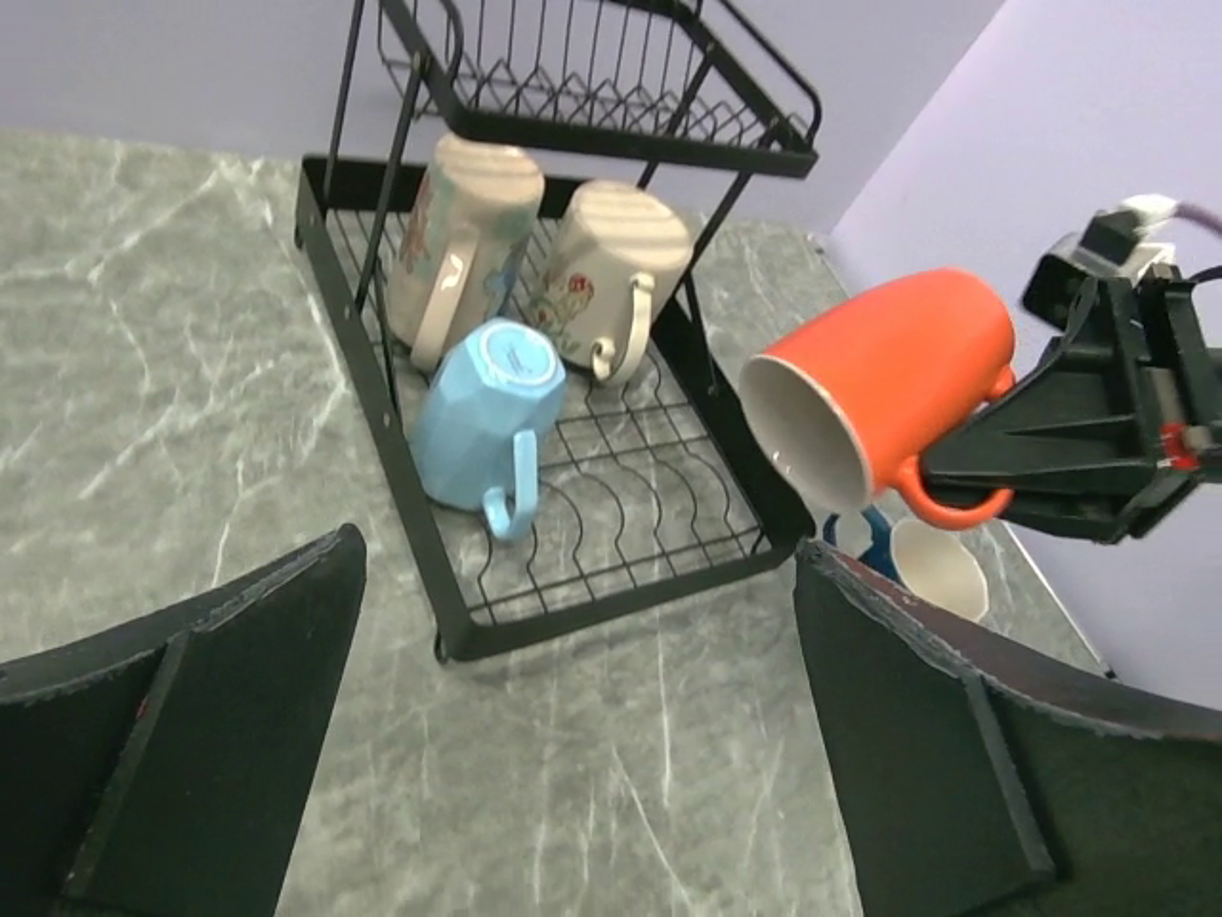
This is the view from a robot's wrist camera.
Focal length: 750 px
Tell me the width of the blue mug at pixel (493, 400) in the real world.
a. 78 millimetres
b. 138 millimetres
a
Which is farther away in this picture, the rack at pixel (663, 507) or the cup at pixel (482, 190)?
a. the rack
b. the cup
a
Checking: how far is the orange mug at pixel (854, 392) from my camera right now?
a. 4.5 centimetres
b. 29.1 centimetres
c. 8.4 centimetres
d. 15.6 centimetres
b
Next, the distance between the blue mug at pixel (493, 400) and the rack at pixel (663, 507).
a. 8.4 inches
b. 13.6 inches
a
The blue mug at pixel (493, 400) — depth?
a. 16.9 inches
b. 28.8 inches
a
